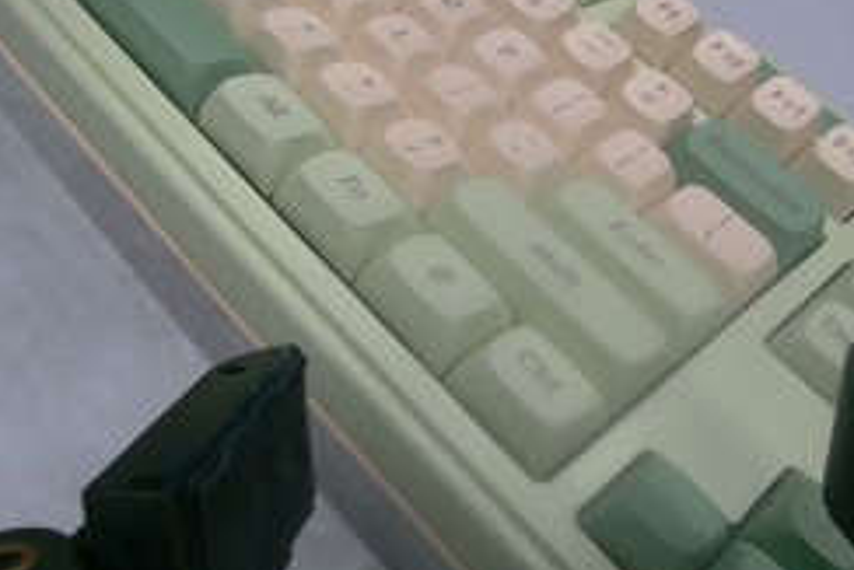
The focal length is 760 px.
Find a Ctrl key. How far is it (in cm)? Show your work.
Pixel: (530, 396)
Endpoints: (483, 352), (580, 448)
Apparent size = √((580 − 483)² + (448 − 352)²) = 136 px
True size ≈ 2.2 cm
Distance = focal length × true size / apparent size = 760 × 2.2 / 136 = 12.3 cm
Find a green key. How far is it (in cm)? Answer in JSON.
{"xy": [162, 26], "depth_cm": 14.4}
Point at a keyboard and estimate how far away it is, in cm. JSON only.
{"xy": [491, 180], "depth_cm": 14.3}
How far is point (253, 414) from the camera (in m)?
0.079
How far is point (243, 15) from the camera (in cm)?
15.3
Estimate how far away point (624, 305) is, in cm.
13.4
